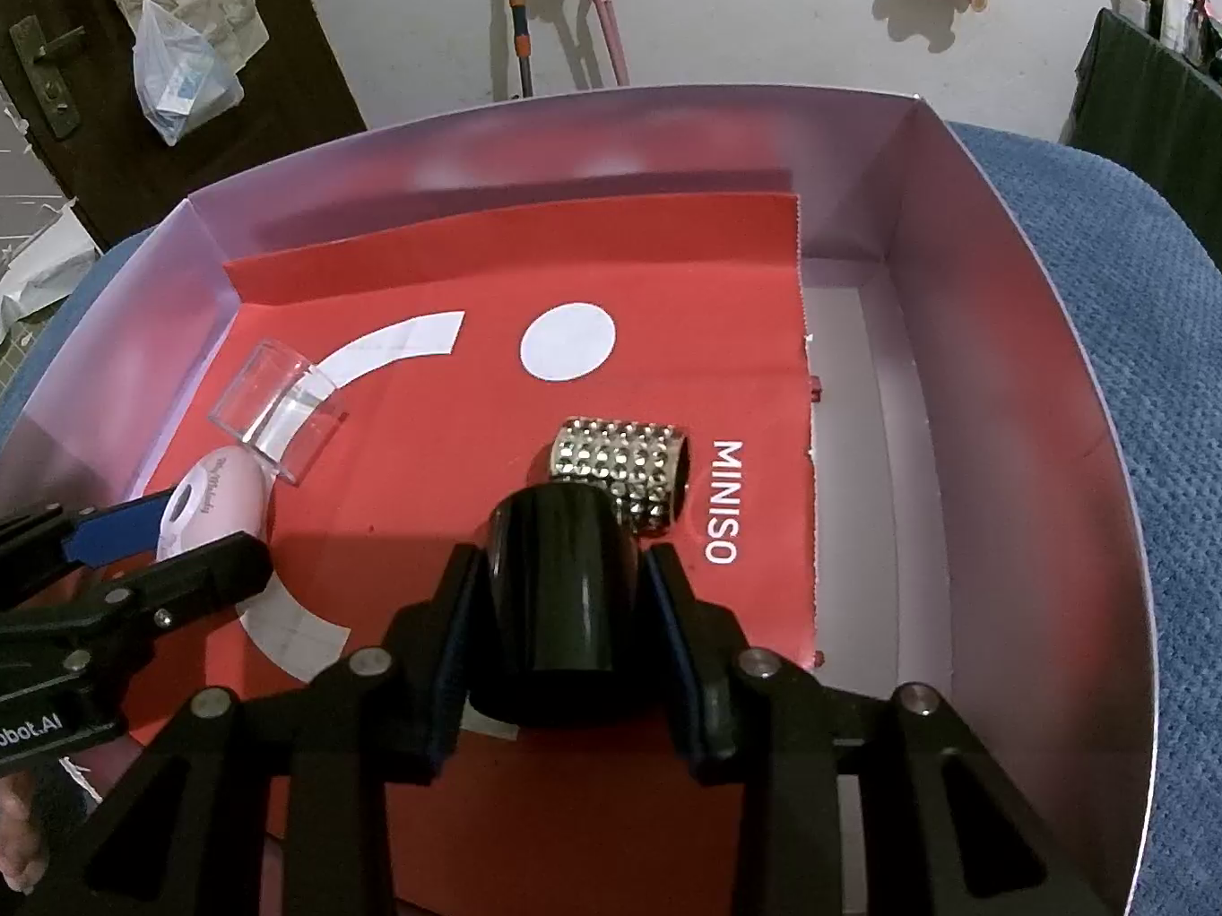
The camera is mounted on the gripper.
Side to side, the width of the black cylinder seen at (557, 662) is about 2.6 cm.
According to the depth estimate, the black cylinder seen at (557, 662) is 8.4 cm from the camera.
